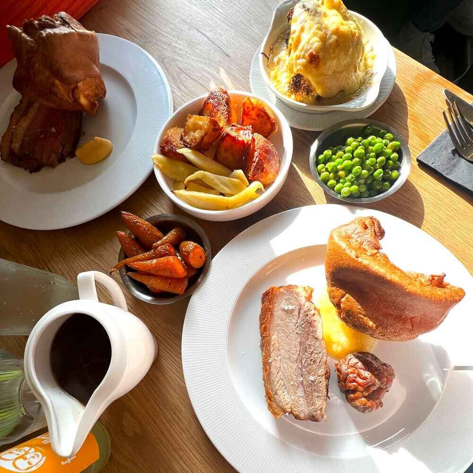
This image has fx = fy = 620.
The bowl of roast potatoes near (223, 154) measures 13.6 centimeters across.
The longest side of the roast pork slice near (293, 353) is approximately 12.5 centimeters.
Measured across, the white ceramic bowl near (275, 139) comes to 13.6 centimeters.
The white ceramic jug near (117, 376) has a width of 9.4 centimeters.
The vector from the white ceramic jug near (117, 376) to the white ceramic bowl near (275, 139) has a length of 28.5 centimeters.
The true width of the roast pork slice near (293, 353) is 6.0 centimeters.
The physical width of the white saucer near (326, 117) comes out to 13.8 centimeters.
